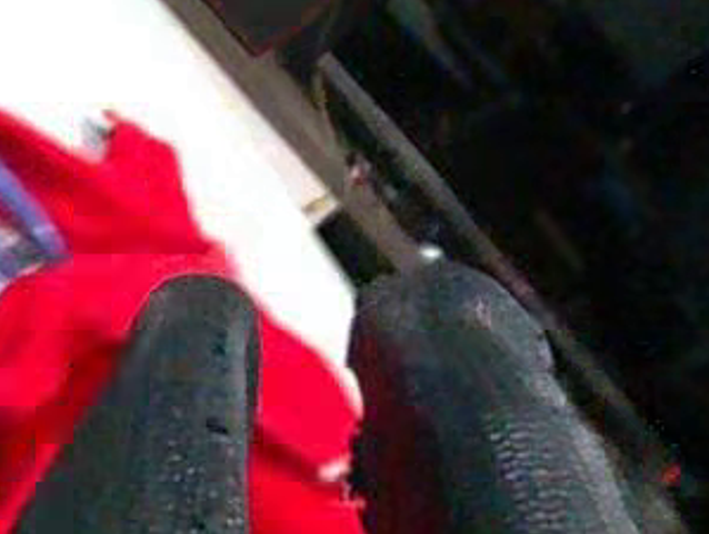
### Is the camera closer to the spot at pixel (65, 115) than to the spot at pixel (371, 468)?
No

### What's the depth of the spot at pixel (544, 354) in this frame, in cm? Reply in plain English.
The spot at pixel (544, 354) sits about 8.0 cm away.

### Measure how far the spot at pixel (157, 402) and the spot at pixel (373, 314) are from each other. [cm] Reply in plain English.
2.4 cm or so.

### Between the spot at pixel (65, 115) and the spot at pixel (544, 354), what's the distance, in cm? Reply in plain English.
They're about 53.3 cm apart.

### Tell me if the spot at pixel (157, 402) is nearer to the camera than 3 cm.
No

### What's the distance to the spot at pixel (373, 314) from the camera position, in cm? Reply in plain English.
Roughly 8.6 cm.

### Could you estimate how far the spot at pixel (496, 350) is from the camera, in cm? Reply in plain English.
7.6 cm, roughly.

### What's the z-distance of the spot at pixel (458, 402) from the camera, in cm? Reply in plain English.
7.0 cm, roughly.

